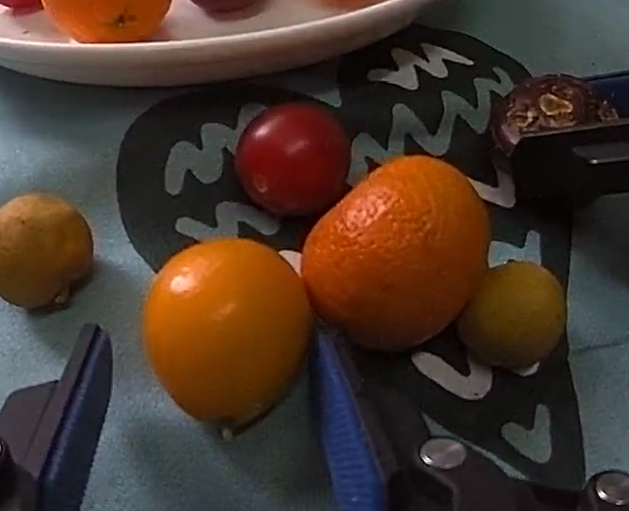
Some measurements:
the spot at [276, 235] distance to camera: 161 mm
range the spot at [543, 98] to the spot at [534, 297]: 67 mm
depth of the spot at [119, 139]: 164 mm
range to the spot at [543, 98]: 165 mm
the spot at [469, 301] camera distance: 133 mm
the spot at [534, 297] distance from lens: 132 mm
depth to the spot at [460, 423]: 133 mm
